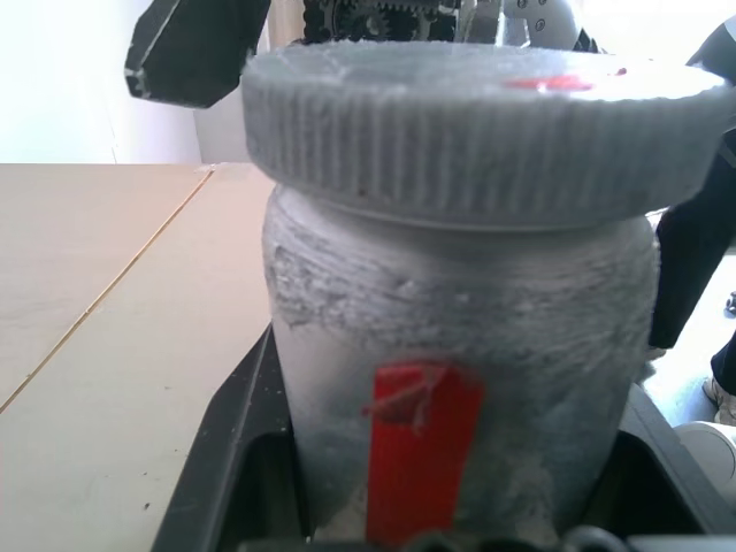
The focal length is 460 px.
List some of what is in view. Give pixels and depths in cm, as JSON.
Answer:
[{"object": "grey ribbed lid", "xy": [483, 114], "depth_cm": 4.7}]

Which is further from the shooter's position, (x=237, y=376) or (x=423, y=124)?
(x=237, y=376)

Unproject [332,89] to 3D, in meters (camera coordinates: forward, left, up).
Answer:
(0.050, 0.004, 0.021)

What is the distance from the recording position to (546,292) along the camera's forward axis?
0.06 meters

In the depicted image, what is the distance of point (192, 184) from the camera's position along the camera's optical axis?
2.050ft

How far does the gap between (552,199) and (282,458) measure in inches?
1.87

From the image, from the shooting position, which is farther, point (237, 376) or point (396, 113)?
point (237, 376)

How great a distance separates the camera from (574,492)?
2.47 inches

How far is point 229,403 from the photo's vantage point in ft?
0.21

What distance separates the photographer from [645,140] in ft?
0.16

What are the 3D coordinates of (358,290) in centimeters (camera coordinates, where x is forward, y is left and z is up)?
(5.9, 0.1, -0.2)

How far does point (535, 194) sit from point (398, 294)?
20 millimetres

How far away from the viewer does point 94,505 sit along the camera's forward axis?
21.5 cm

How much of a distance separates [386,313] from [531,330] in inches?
0.74

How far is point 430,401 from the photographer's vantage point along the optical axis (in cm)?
5.9

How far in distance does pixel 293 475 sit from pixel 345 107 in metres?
0.05

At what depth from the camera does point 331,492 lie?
0.200 feet
